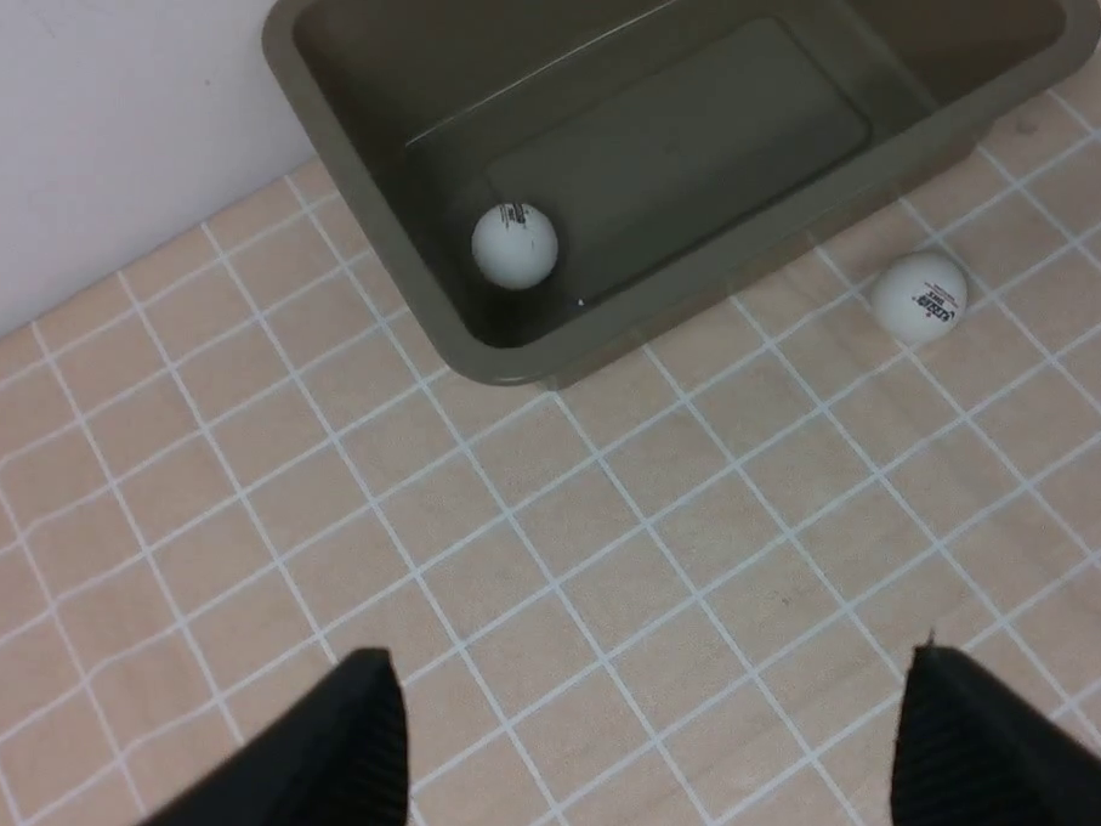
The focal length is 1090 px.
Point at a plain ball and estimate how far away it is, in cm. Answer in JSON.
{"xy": [515, 232], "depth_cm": 49.7}
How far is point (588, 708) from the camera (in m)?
0.45
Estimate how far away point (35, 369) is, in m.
0.53
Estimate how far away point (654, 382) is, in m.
0.50
